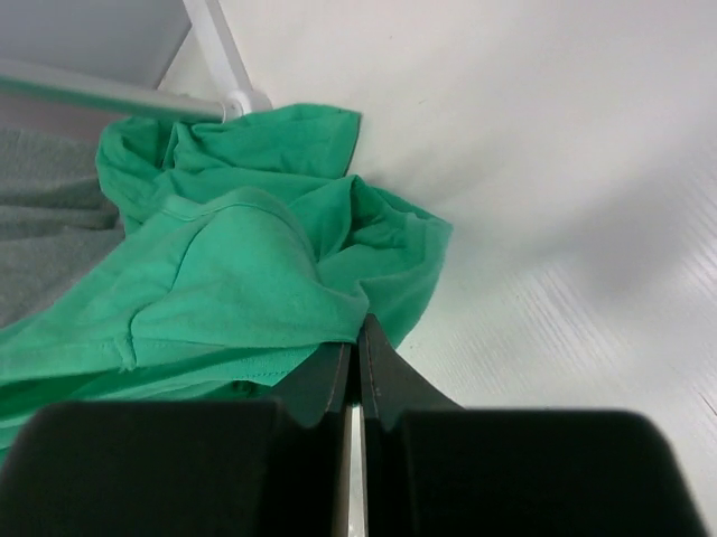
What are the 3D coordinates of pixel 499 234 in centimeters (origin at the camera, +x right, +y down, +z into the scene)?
(10.0, -2.9, 31.3)

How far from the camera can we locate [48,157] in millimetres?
435

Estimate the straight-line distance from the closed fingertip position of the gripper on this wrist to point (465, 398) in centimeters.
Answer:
22.1

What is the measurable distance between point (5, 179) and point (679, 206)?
54.9 cm

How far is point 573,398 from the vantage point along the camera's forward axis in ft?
0.963

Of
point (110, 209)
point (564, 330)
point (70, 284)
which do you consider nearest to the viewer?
point (564, 330)

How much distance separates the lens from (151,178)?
0.435 metres

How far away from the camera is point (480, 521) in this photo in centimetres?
2.9

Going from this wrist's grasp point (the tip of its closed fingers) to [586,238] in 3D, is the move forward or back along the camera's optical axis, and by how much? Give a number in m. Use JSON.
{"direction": "forward", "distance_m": 0.131}

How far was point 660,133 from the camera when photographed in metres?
0.254

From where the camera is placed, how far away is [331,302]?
0.129 metres

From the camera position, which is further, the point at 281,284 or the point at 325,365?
the point at 281,284

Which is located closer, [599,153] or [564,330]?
[599,153]

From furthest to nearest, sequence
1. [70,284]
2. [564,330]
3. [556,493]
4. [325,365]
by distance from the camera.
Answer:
1. [70,284]
2. [564,330]
3. [325,365]
4. [556,493]

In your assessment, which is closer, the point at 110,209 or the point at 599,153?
the point at 599,153

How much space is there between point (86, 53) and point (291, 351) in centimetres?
54.1

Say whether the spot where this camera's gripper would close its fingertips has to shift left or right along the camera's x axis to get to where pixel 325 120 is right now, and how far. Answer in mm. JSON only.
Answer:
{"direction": "left", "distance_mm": 28}

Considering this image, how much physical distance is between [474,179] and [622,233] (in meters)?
0.104

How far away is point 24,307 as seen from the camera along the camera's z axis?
403mm

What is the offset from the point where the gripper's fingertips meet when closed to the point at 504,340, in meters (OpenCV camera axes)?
(0.107, 0.031, 0.167)

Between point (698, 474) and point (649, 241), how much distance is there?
0.142 meters

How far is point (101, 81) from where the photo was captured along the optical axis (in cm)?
32.4

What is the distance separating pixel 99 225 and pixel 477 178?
0.399 meters

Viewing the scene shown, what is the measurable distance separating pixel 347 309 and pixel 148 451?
97 mm

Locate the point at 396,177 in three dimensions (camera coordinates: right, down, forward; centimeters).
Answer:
(3.0, -7.9, 35.7)

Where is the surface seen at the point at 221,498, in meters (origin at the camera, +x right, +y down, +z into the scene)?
(-0.010, 0.016, 0.030)

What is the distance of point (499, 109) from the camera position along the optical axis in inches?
12.01
